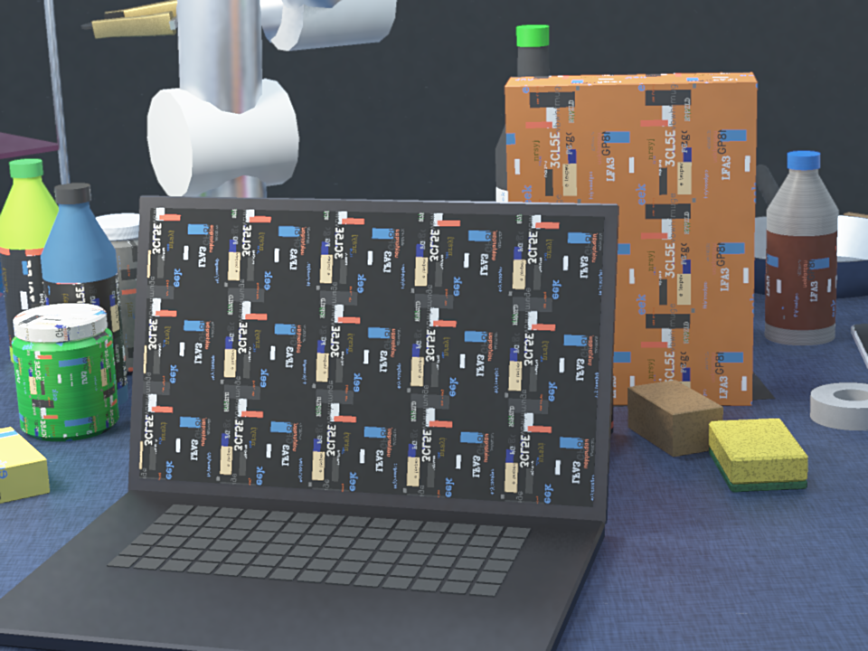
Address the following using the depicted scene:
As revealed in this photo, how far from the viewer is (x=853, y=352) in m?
1.576

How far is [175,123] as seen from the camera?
1.665 metres

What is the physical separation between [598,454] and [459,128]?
3.890 meters

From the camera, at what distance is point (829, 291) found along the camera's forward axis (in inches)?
62.85

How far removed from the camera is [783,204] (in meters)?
1.582

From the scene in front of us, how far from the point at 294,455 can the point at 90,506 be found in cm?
16.4

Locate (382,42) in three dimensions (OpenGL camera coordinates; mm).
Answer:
(-152, 829, -4945)

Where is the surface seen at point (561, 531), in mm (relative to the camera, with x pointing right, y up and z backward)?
(87, -140, -1151)

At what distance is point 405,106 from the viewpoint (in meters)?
4.991

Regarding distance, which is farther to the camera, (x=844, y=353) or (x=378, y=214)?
(x=844, y=353)

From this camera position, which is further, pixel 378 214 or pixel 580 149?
pixel 580 149

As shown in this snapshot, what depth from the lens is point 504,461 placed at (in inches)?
46.62

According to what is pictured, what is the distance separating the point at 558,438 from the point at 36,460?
0.401m

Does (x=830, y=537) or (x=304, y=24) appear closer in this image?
(x=830, y=537)

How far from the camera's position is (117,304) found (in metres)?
1.481

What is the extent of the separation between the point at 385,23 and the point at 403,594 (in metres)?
0.978

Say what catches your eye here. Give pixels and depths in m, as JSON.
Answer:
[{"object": "bottle", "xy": [801, 257], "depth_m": 1.580}, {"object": "box", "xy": [667, 211], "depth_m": 1.396}]

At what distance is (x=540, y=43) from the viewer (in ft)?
5.181
